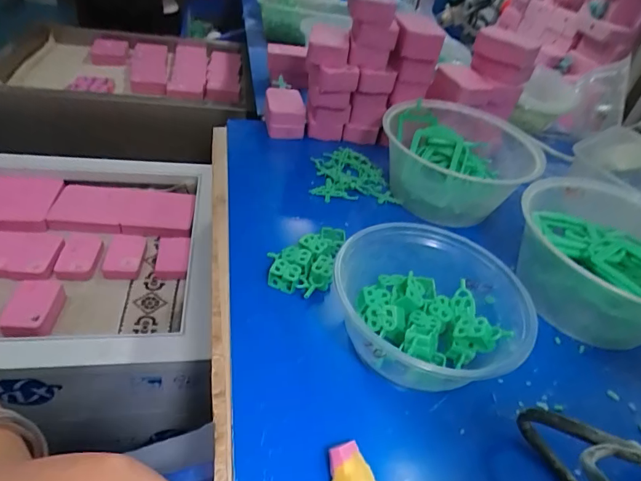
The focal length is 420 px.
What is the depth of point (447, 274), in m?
0.281
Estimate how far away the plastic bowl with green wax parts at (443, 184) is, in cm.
47.4
